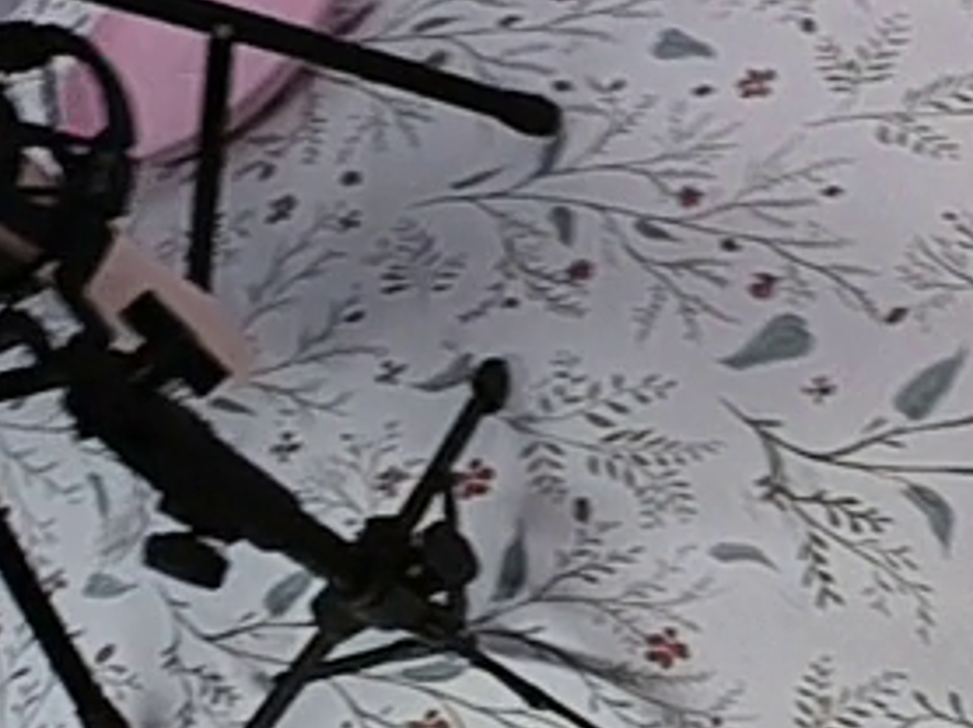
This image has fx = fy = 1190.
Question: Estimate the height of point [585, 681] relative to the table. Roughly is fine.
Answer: Its height is 0.00 meters.

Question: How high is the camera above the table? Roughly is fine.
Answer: It's 0.36 meters up.

